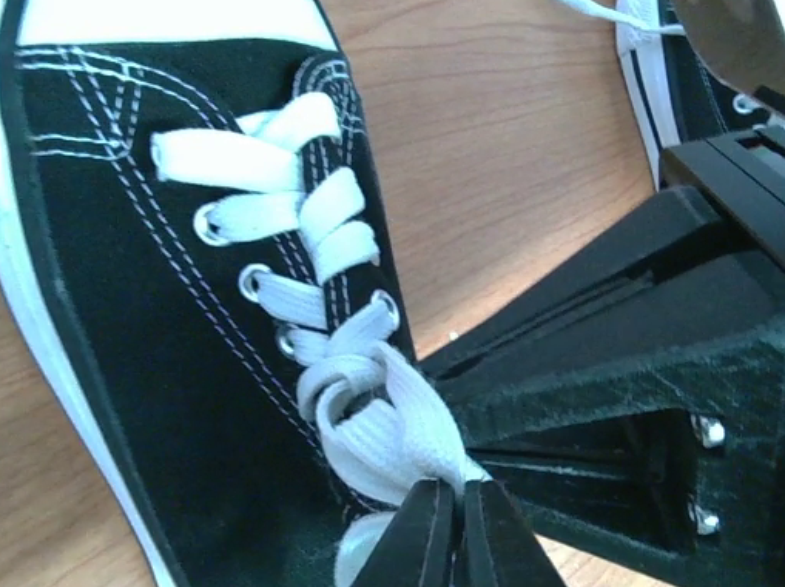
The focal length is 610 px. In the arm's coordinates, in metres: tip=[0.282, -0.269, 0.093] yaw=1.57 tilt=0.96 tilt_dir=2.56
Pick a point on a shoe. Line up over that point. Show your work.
Shoe: pixel (178, 216)
Spot straight below the gripper: (320, 512)
Error right in the image ≈ -0.039 m
Error up in the image ≈ 0.061 m
Image right, in the arm's axes = (cos(yaw), sin(yaw)) = (cos(1.57), sin(1.57)) = (0.001, 1.000)
Image up, in the arm's axes = (-sin(yaw), cos(yaw)) = (-1.000, 0.001)
Move = error right × image right + error up × image up = -0.039 × (0.001, 1.000) + 0.061 × (-1.000, 0.001) = (-0.061, -0.039) m
New position = tip + move = (0.282, -0.269) + (-0.061, -0.039) = (0.221, -0.308) m
Distance to move = √((-0.061)² + (-0.039)²) = 0.072 m
Lined up already (within 0.02 m)? 0.072 ≥ 0.02, so no
